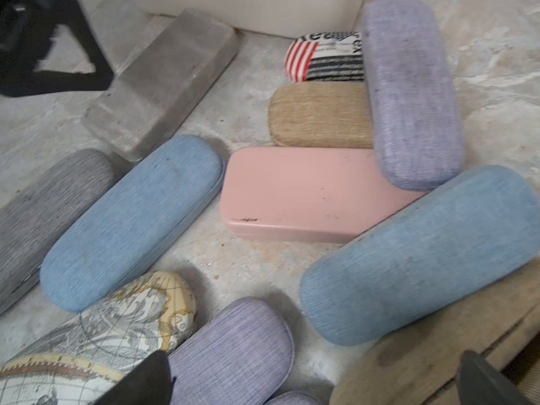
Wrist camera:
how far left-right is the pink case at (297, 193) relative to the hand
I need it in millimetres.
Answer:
11 mm to the left
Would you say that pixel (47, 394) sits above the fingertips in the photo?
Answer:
no
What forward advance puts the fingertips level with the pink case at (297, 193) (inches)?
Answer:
5.9 in
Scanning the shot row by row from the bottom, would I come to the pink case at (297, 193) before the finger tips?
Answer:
no
